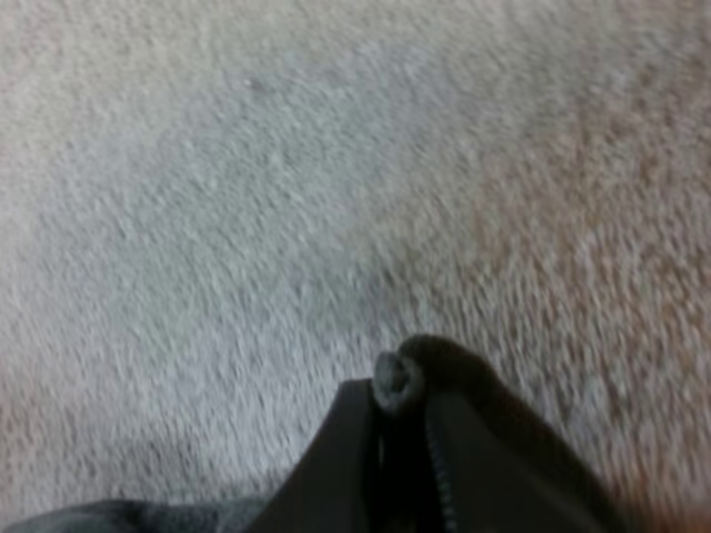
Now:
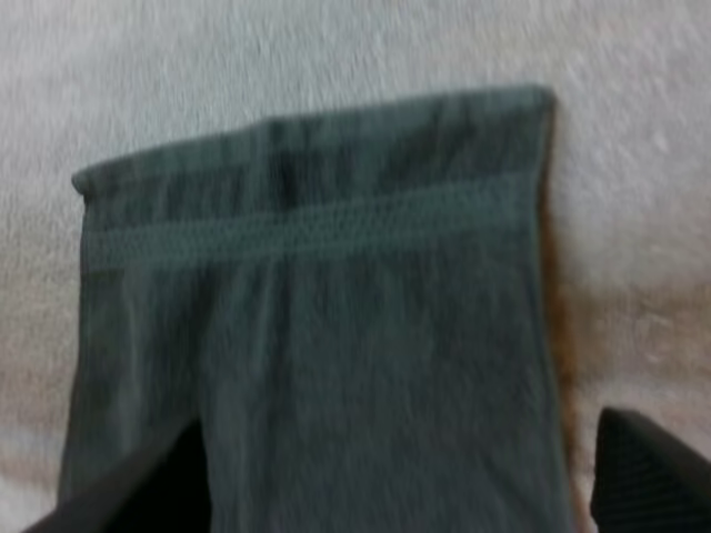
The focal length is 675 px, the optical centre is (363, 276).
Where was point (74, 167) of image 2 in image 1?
out of view
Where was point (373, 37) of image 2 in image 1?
[289, 188]
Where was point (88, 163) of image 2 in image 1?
out of view
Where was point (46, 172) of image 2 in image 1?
out of view
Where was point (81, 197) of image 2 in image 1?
out of view
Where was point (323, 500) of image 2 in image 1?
out of view
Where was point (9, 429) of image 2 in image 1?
out of view
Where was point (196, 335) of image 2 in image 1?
out of view
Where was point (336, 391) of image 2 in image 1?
out of view
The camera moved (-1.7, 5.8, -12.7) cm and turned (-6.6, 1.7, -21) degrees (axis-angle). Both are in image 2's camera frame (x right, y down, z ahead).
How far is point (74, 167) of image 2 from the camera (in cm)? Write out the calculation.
Same point in image 1: out of view, so can't triangulate
Depth by eye: about 39.6 cm
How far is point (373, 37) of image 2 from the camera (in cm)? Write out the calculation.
Same point in image 1: (289, 188)
Lens distortion: small
Corrected for the turn = (289, 188) rotated by (6.6, -1.7, 21) degrees = (319, 84)
Parallax in x = 319 - 373 = -54 px
Pixels from centre = 319 - 363 = -44 px
Depth = (focal length * move right - pixels from centre * move ahead) / parallax = (675 * (-1.7) - (-44) * (-12.7)) / (-54) = (-1147.5 - 558.8) / (-54) = -1706.3 / (-54) = 31.6 cm
